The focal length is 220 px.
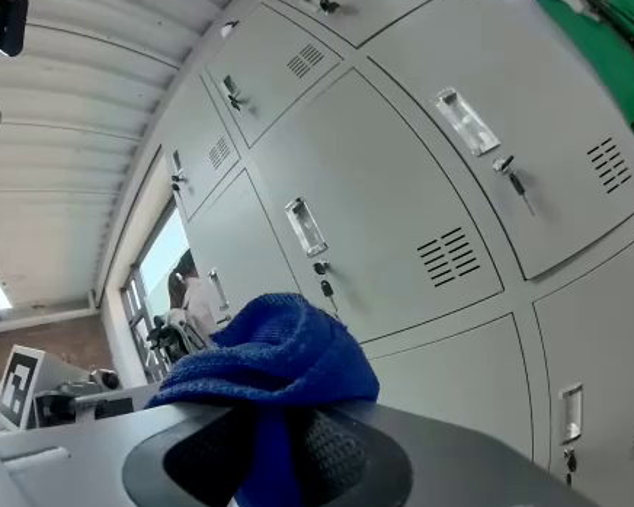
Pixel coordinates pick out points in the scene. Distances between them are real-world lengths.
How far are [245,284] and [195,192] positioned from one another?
314 mm

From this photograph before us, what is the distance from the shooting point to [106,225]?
77.68 inches

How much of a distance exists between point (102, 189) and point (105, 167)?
0.996 ft

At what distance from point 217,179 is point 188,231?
7.50 inches

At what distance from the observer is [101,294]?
9.158ft

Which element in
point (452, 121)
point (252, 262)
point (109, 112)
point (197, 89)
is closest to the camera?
point (452, 121)

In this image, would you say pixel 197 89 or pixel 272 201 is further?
pixel 197 89

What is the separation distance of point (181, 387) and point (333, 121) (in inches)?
16.51

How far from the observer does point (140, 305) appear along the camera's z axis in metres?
2.531

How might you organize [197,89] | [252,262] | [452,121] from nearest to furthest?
[452,121] < [252,262] < [197,89]

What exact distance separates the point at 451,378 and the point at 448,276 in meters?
0.149

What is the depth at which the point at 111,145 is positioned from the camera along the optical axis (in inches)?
51.27

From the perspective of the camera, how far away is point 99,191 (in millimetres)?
1546

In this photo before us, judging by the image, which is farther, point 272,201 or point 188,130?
point 188,130

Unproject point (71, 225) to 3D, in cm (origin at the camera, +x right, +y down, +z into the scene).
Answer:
(-276.3, -40.5, 157.3)

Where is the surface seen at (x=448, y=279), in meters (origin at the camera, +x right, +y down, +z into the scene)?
(0.182, 0.033, 0.290)

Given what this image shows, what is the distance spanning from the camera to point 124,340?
2.556 metres

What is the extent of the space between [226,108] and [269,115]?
16.7cm

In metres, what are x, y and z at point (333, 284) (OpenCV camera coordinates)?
(0.029, 0.051, 0.369)

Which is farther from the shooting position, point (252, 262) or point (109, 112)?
point (109, 112)

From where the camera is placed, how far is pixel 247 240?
0.458 meters

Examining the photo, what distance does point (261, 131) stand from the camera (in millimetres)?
436

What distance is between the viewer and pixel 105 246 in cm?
218.0
